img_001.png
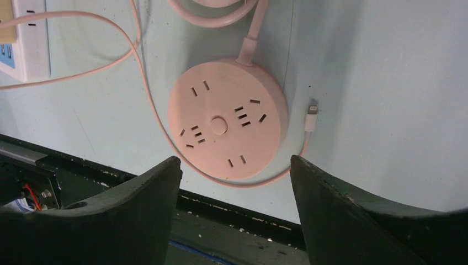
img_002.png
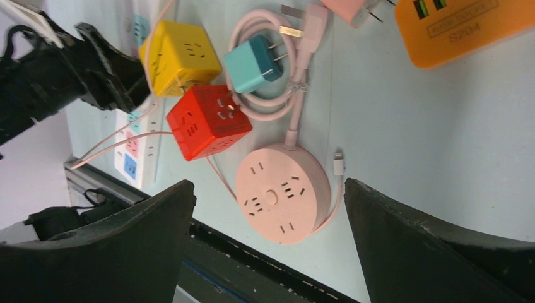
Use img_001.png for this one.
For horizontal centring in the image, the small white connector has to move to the left.
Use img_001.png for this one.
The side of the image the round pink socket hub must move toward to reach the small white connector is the right.
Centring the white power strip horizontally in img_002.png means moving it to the right.
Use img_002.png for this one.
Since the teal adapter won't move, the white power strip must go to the right in the image to meet it.
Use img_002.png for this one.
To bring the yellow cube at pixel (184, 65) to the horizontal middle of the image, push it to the right.
